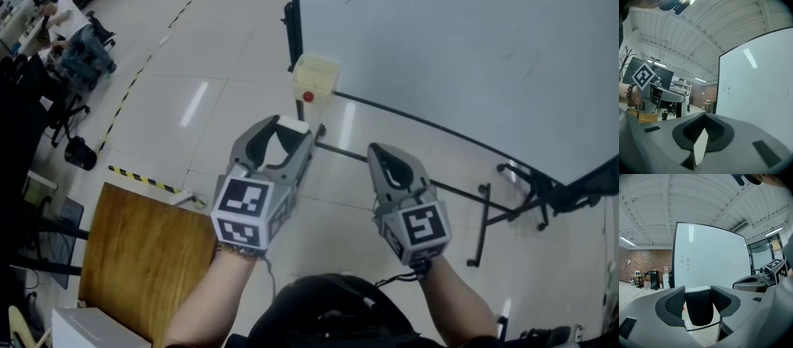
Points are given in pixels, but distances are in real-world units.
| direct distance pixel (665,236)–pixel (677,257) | 291.2 cm. |
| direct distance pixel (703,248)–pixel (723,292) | 47.0 cm. |
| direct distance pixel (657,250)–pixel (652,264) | 99.3 cm. |
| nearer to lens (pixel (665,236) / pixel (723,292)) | Pixel (723,292). |
